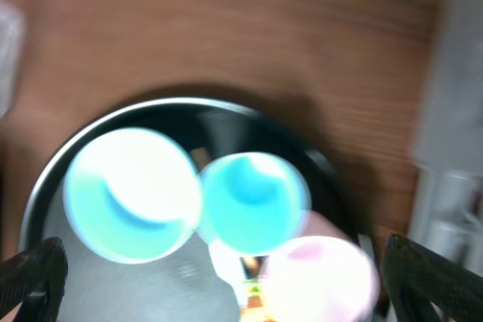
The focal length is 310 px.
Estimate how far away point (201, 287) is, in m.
0.323
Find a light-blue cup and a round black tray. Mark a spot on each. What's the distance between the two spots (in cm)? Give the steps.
Light-blue cup: at (132, 191), depth ~ 31.7 cm
Round black tray: at (183, 293), depth ~ 32.6 cm
Offset in the image plane ~ 12.1 cm
Depth offset = 32.6 - 31.7 = 0.9 cm
Total distance = sqrt(offset in the image plane**2 + depth offset**2) = sqrt(12.1**2 + 0.9**2) = 12.1 cm
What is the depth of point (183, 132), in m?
0.309
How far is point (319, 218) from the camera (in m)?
0.276
